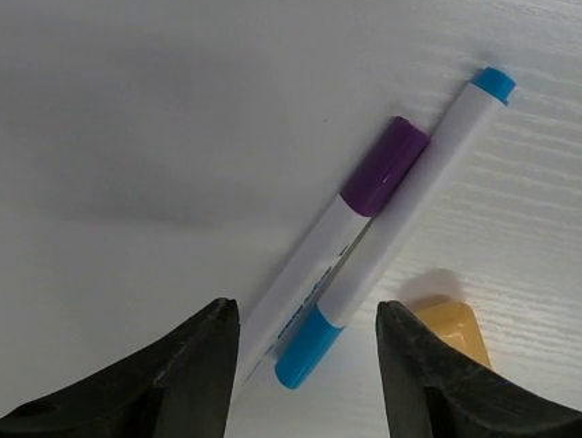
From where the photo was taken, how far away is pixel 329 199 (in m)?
0.17

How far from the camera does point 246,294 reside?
180mm

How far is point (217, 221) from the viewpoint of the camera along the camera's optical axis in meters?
0.17

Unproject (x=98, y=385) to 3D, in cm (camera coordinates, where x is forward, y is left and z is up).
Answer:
(8.7, 3.1, -2.7)

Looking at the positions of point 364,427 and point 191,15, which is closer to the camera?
point 191,15

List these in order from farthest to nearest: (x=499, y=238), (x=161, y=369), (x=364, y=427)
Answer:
(x=364, y=427) → (x=499, y=238) → (x=161, y=369)

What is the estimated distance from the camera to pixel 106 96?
0.533 ft

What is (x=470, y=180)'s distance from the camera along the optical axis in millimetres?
162

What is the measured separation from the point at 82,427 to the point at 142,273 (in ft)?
0.40

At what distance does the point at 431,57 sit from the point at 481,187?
0.138 feet

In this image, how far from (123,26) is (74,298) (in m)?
0.09

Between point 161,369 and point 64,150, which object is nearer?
point 161,369

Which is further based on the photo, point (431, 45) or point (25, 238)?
point (25, 238)

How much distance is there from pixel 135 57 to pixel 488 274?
0.419 ft

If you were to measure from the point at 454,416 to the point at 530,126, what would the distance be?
4.57 inches

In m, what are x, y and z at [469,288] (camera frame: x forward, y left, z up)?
(0.173, -0.060, -0.023)

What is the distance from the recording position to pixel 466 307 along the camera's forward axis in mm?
165

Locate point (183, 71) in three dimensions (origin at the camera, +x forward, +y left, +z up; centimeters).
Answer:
(15.9, 3.1, 4.2)

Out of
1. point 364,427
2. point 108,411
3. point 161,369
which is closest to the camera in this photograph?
point 108,411

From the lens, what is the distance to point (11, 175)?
0.17 meters

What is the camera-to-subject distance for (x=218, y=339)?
128mm

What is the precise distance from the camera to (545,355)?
0.18 meters

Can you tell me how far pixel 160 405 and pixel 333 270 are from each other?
0.10m
